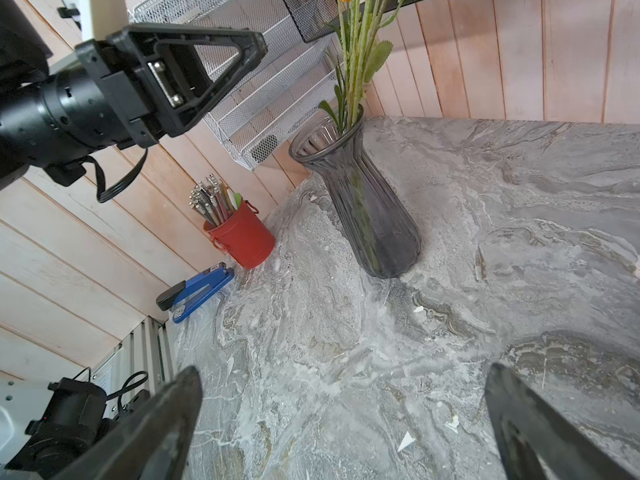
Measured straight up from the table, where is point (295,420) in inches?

0.0 inches.

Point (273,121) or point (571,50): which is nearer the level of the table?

Point (571,50).

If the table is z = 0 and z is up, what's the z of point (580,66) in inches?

3.0 inches.

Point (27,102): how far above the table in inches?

14.5 inches.

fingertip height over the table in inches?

9.5 inches.

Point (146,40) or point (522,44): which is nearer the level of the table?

Point (522,44).

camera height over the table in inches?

13.0 inches.

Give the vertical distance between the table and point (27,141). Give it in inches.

13.8 inches.

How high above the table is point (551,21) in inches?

5.5 inches.

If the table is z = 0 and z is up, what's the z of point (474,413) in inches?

0.0 inches.

